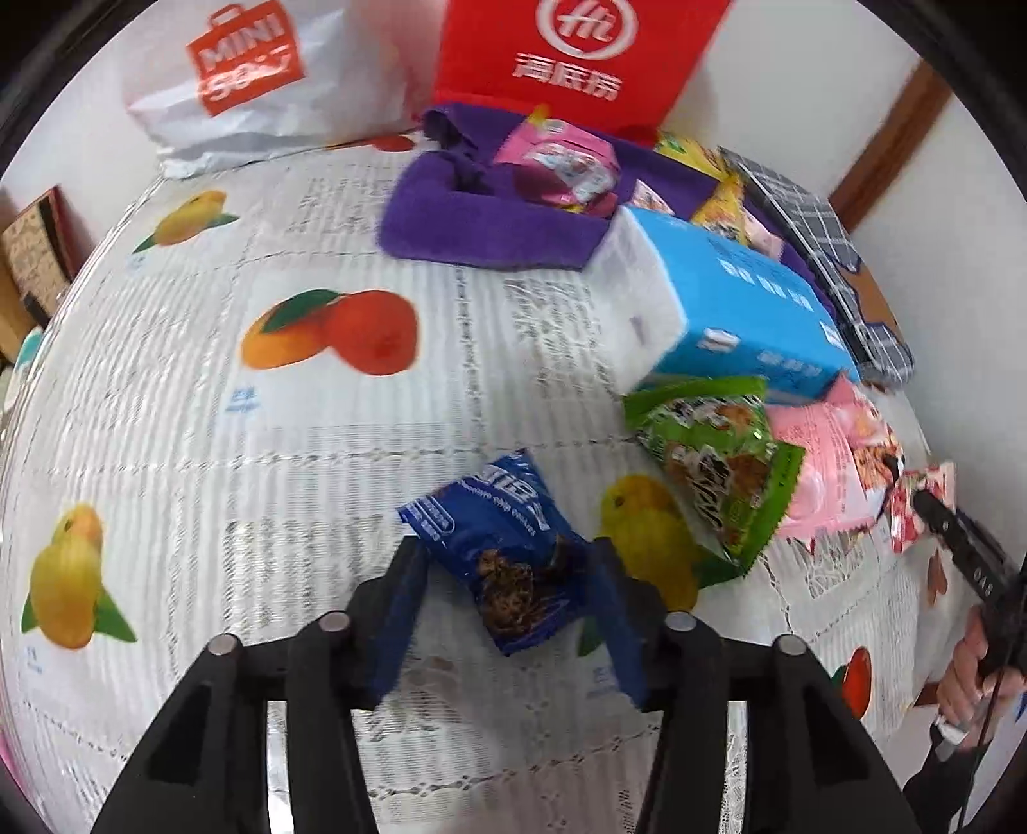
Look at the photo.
Which has the larger distance to the camera, the green snack bag at x=707, y=430 or the purple towel?
The purple towel.

Compared to 80 mm, is the blue cookie packet wider? True or false?
False.

Find the real distance, not the image one, between the blue cookie packet at x=493, y=528 and the green snack bag at x=707, y=430.
Approximately 84 mm.

